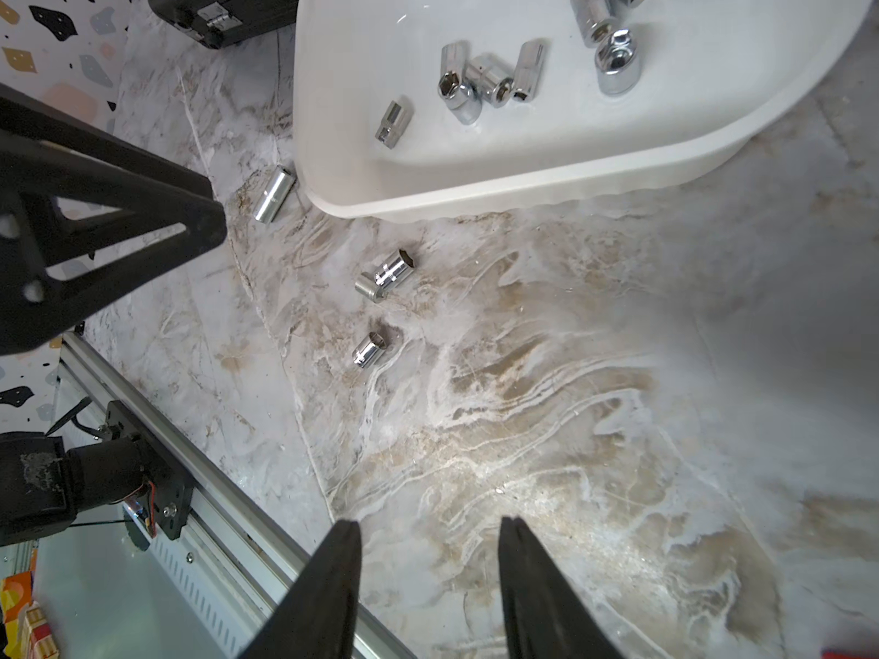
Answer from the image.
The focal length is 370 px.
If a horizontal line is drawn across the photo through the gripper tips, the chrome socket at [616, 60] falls above it.
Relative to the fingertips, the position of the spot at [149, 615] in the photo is lower.
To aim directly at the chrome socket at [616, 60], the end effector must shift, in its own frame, up.
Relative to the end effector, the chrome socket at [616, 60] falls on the right.
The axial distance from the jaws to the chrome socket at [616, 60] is 6.0 in.
